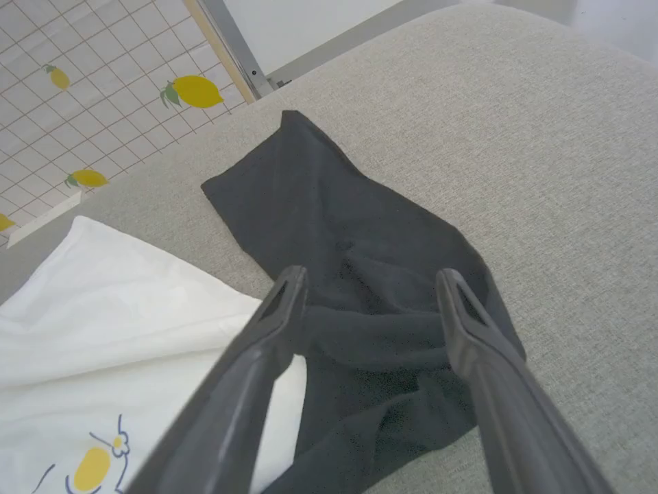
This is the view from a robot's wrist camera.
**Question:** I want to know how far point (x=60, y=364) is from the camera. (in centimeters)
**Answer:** 23.8 centimeters.

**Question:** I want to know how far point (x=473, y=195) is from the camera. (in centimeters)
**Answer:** 21.4 centimeters.

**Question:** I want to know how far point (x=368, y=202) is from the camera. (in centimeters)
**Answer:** 22.8 centimeters.

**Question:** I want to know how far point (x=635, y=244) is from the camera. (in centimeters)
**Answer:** 17.0 centimeters.

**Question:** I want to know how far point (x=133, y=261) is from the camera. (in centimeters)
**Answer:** 27.7 centimeters.

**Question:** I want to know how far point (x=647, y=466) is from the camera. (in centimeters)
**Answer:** 12.7 centimeters.

